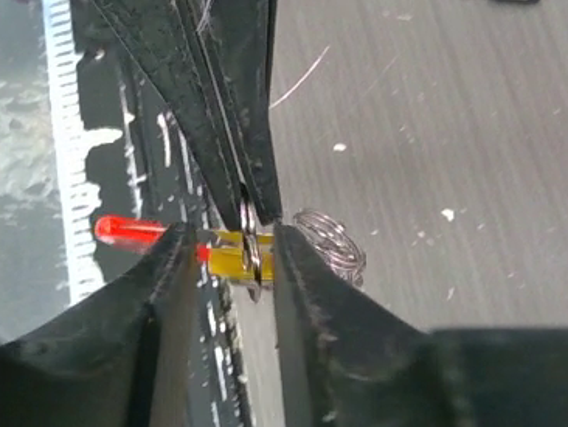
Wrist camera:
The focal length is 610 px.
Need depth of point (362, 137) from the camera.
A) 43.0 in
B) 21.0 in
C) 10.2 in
B)
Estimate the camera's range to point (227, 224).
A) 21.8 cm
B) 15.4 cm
B)
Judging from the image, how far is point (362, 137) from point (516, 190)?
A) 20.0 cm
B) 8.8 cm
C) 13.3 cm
C)
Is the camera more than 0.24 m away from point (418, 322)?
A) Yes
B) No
A)
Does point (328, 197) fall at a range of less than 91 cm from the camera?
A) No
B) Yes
B)
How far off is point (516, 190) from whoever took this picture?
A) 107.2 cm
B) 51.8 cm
B)
